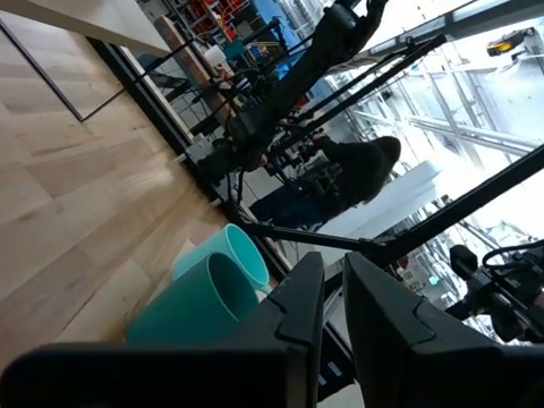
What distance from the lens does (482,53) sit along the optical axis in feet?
10.967

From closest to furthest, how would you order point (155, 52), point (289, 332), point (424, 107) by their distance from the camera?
point (289, 332), point (155, 52), point (424, 107)

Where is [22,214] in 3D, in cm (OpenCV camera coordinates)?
(-20.2, 0.9, 31.5)

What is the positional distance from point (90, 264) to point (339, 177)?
177.4 centimetres

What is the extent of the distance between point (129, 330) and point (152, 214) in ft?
0.643

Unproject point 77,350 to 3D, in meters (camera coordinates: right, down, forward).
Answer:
(-0.018, 0.014, 0.036)

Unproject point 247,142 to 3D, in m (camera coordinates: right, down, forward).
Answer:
(-0.045, -0.119, 0.719)

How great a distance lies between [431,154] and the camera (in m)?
4.609

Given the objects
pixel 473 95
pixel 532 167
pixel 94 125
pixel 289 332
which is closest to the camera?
pixel 289 332

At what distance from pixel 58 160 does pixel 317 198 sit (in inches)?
69.01

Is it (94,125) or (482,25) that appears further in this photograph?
(482,25)

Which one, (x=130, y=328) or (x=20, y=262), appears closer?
(x=20, y=262)

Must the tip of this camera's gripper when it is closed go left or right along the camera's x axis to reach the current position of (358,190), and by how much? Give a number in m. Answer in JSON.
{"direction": "right", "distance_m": 0.467}

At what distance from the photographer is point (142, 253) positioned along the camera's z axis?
429 mm

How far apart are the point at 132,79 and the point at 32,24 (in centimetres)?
18.9

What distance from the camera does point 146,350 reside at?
3.6 centimetres

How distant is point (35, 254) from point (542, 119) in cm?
393.0

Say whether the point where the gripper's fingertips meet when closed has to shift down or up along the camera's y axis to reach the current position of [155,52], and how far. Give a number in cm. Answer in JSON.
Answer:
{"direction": "up", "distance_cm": 18.8}

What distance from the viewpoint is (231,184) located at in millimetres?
767

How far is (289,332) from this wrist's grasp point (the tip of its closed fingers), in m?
0.050

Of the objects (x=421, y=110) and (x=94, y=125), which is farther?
(x=421, y=110)

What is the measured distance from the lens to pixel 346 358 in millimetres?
866

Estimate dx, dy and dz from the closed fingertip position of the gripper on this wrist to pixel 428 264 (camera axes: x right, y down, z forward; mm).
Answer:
(1936, 735, 4294)

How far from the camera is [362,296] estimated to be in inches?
3.12

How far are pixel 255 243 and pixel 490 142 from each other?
3.793 m

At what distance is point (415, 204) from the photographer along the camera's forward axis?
13.238ft

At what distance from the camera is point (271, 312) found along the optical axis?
6.9cm
